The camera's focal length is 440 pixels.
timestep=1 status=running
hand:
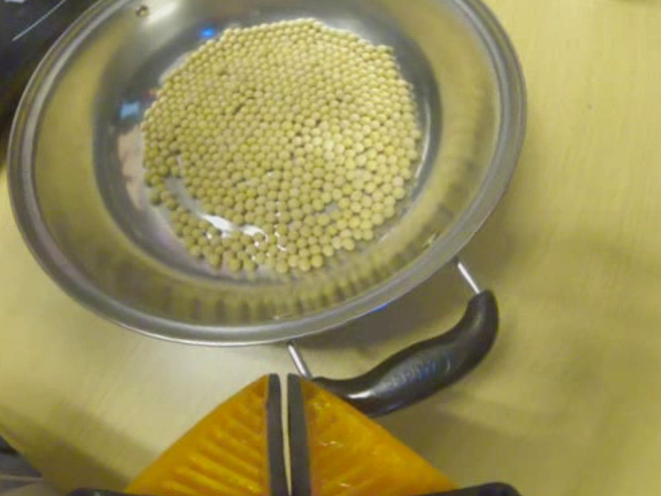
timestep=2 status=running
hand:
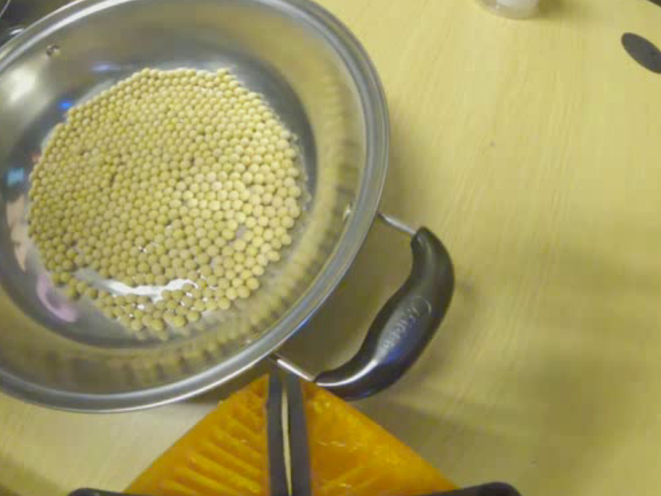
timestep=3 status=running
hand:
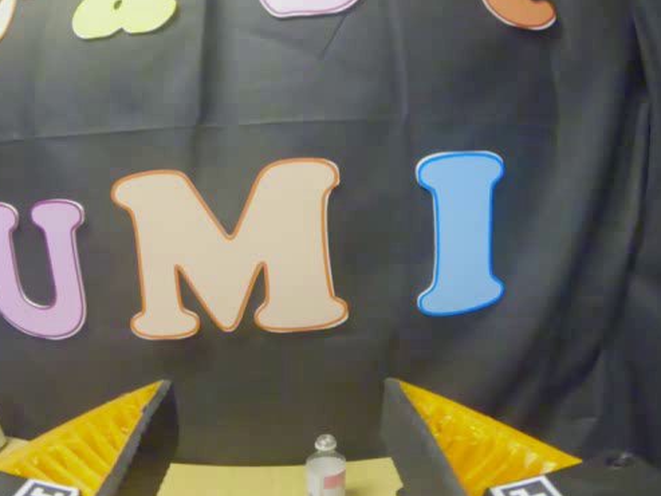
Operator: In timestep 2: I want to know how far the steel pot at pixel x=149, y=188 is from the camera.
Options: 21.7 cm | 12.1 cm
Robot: 21.7 cm
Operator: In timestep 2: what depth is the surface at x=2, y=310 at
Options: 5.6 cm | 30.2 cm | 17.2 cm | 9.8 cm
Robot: 17.2 cm
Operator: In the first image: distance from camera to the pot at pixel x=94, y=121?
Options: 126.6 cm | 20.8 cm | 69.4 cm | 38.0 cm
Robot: 20.8 cm
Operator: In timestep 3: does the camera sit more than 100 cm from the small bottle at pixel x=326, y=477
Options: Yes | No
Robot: No
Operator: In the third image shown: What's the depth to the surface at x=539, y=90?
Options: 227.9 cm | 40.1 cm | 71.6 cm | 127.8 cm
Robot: 71.6 cm
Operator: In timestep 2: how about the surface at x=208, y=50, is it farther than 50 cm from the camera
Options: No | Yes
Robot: No
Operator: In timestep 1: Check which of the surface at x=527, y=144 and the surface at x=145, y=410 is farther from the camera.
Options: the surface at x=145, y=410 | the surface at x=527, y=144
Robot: the surface at x=527, y=144
